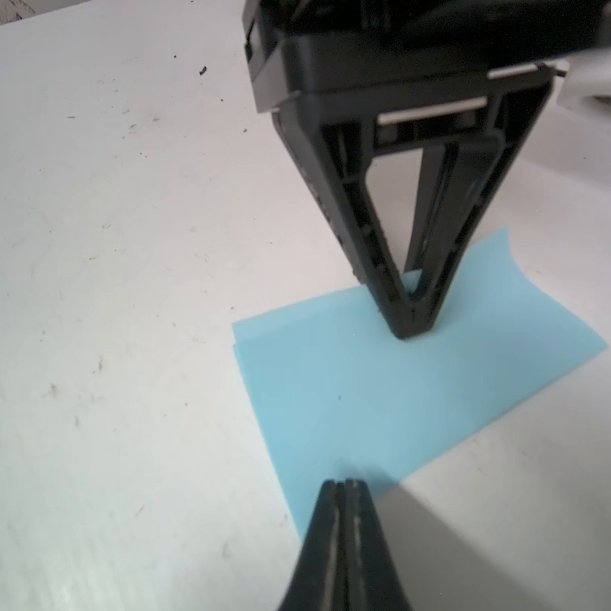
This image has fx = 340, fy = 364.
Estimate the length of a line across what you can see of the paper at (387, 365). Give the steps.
Real span ≈ 11.8 cm
Edge pixels: (262, 433), (533, 286)
Apparent span = √((533 - 262)² + (433 - 286)²) = 308 px
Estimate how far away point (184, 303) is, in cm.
14.4
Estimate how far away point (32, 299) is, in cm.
14.9
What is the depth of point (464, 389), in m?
0.119
